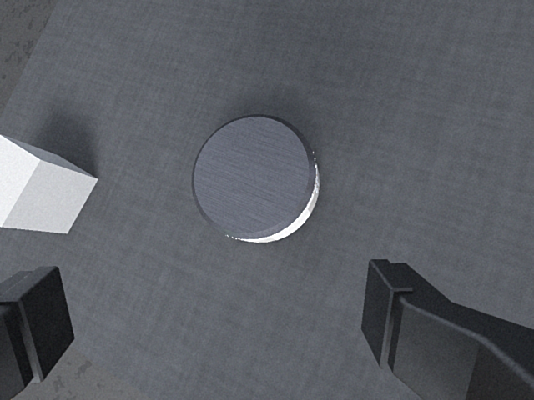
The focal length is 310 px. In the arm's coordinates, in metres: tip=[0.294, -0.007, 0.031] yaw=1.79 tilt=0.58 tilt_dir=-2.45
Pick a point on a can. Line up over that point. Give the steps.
Can: pixel (255, 178)
Where the gripper would land: (292, 277)
Gap right in the picture ≈ -0.016 m
Gap up in the picture ≈ 0.062 m
Picture right, in the arm's axes = (cos(yaw), sin(yaw)) = (cos(1.79), sin(1.79)) = (-0.217, 0.976)
Picture up, in the arm's axes = (-sin(yaw), cos(yaw)) = (-0.976, -0.217)
Move = gap right · picture right + gap up · picture up = -0.016 · (-0.217, 0.976) + 0.062 · (-0.976, -0.217) = (-0.057, -0.029) m
Target = tip + move = (0.294, -0.007) + (-0.057, -0.029) = (0.237, -0.036) m
Distance to move = √((-0.057)² + (-0.029)²) = 0.064 m
Already lined up (within 0.02 m)? 0.064 ≥ 0.02, so no
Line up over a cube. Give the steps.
Cube: pixel (39, 188)
Where the gripper would land: (292, 277)
Gap right in the picture ≈ -0.179 m
Gap up in the picture ≈ 0.067 m
Picture right, in the arm's axes = (cos(yaw), sin(yaw)) = (cos(1.79), sin(1.79)) = (-0.217, 0.976)
Picture up, in the arm's axes = (-sin(yaw), cos(yaw)) = (-0.976, -0.217)
Move = gap right · picture right + gap up · picture up = -0.179 · (-0.217, 0.976) + 0.067 · (-0.976, -0.217) = (-0.027, -0.189) m
Target = tip + move = (0.294, -0.007) + (-0.027, -0.189) = (0.267, -0.196) m
Distance to move = √((-0.027)² + (-0.189)²) = 0.191 m
Already lined up (within 0.02 m)? 0.191 ≥ 0.02, so no
